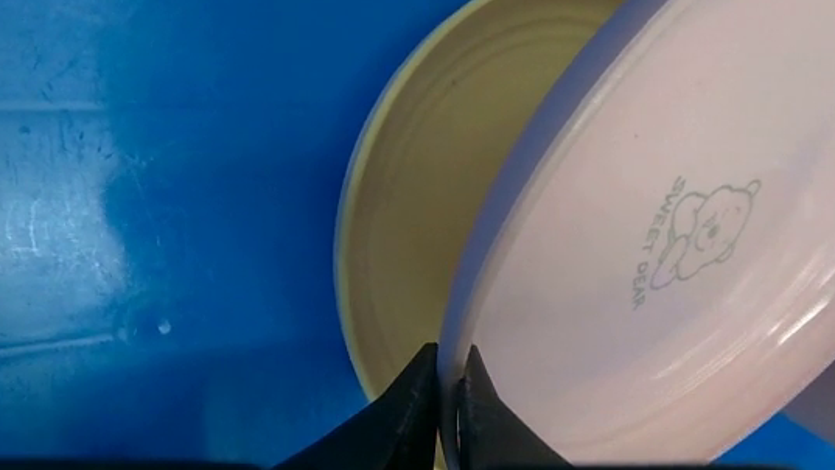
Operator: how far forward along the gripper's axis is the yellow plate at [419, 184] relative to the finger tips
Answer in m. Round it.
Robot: 0.08 meters
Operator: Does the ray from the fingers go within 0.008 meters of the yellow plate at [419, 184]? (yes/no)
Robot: no
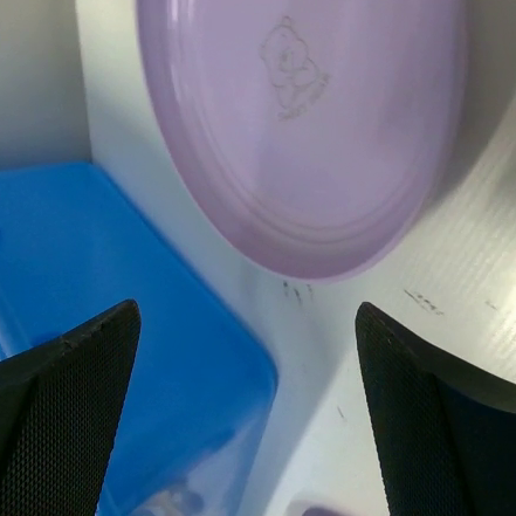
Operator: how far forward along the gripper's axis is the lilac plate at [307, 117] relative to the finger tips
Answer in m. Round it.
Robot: 0.11 meters
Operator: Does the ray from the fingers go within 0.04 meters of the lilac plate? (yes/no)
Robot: yes
